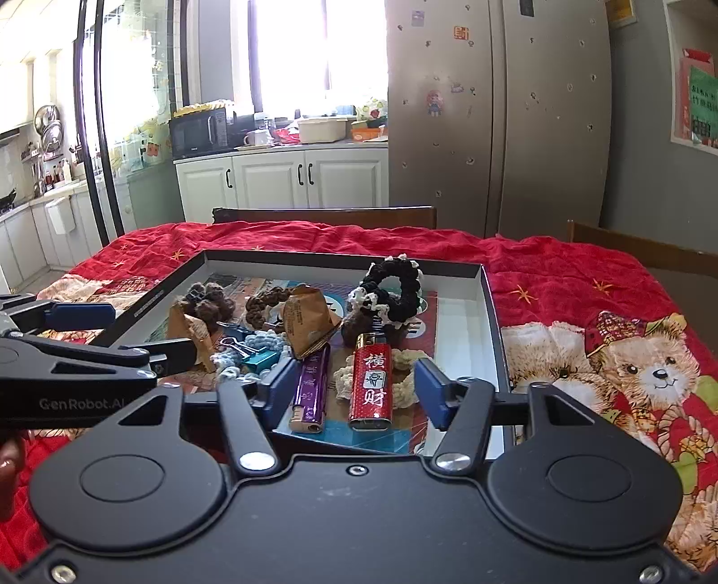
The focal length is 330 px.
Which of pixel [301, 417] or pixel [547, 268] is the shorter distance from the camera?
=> pixel [301, 417]
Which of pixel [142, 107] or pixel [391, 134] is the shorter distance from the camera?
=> pixel [391, 134]
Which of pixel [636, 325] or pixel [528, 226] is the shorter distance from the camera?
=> pixel [636, 325]
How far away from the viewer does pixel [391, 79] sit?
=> about 106.3 cm
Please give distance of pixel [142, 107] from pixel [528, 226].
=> about 227.3 cm
